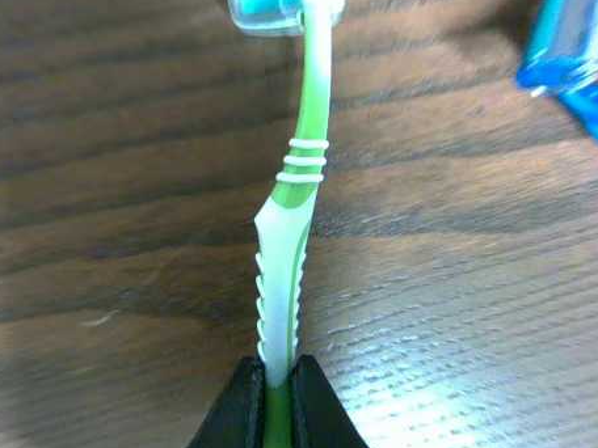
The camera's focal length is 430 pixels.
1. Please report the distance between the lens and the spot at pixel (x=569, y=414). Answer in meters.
0.114
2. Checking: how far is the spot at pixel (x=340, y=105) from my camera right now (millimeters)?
102
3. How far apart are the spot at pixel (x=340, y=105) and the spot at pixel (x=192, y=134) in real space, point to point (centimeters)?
3.6
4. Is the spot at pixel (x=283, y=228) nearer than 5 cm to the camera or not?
no
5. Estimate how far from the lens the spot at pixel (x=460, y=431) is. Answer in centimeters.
11.1
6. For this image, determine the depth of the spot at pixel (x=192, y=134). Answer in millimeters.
99
